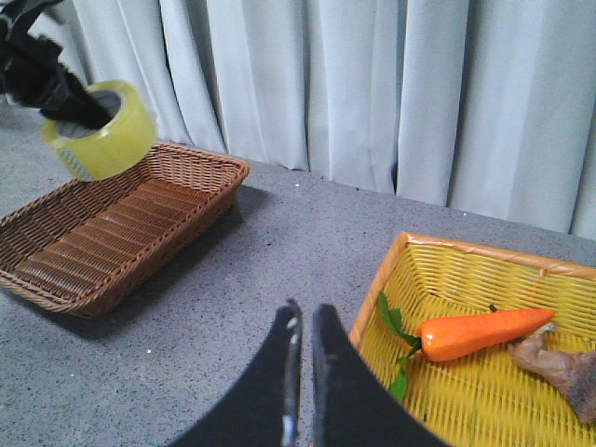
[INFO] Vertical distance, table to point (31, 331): 0 mm
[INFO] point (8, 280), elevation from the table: 64 mm
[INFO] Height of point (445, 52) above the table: 226 mm
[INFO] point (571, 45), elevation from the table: 244 mm
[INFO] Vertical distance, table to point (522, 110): 165 mm
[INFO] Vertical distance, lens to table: 403 mm
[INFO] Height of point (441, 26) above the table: 256 mm
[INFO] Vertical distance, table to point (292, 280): 0 mm
